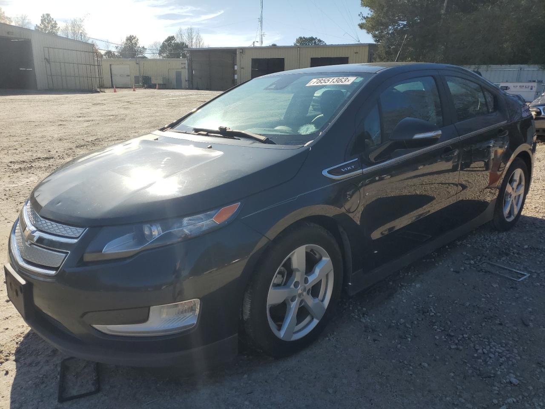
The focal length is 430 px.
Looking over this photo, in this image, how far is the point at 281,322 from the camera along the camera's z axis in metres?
2.57

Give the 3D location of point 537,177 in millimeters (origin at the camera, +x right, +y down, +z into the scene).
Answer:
(4314, -432, 6922)

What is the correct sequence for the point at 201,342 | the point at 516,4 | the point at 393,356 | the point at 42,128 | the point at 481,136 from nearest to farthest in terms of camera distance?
the point at 201,342, the point at 393,356, the point at 481,136, the point at 42,128, the point at 516,4

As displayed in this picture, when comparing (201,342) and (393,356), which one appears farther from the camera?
(393,356)

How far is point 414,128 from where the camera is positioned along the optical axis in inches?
113

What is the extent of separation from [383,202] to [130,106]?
17.4 metres

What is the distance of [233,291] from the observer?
7.09 ft

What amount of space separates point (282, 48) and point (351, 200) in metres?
40.3

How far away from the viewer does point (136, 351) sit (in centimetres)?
205

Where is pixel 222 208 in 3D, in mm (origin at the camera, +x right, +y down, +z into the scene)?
(-249, 22, 2143)

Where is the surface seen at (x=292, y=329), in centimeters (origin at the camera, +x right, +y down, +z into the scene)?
(12, 74, 252)

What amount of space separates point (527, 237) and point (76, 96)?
2545 cm

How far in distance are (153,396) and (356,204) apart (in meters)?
1.61

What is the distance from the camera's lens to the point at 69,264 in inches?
78.8

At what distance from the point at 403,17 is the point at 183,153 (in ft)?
106

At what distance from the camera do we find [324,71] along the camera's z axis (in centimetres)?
348

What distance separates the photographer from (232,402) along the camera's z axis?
223cm

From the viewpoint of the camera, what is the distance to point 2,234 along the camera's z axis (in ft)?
14.2

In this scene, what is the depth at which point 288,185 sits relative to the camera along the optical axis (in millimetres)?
2371

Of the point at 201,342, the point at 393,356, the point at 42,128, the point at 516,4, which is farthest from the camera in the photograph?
the point at 516,4

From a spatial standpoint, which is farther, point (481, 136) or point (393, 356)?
point (481, 136)

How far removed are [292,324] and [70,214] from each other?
53.5 inches

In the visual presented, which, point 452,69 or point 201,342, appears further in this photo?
point 452,69
